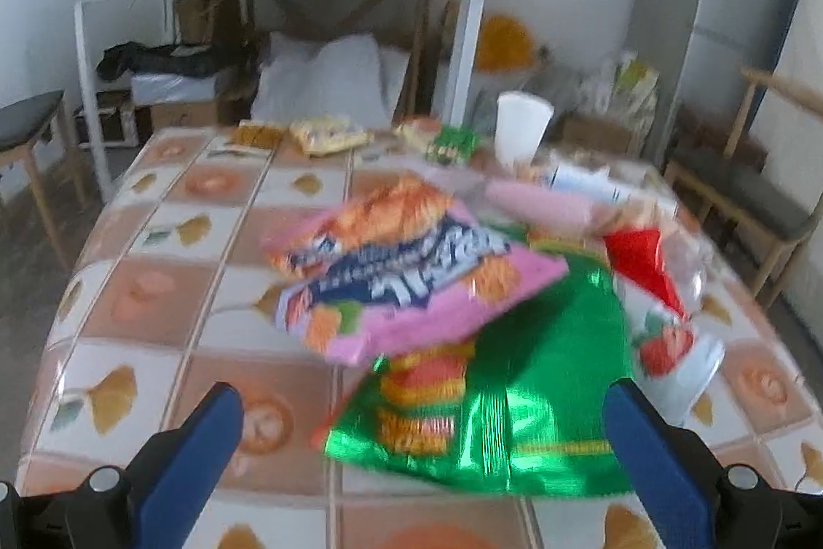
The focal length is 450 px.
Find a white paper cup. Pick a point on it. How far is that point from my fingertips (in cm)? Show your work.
Where the fingertips would meet: at (423, 378), depth ≈ 13.1 cm
White paper cup: at (524, 116), depth ≈ 52.8 cm
Forward = object depth − fingertip depth = 52.8 − 13.1 = 39.7 cm
Right of the fingertips ≈ 12.5 cm
Down from the fingertips ≈ -21.6 cm
Distance = √(forward² + right² + down²) = √(39.7² + 12.5² + (-21.6)²) = 46.9 cm
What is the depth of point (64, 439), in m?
0.185
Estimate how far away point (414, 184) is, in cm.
33.4
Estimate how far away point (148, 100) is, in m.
1.114
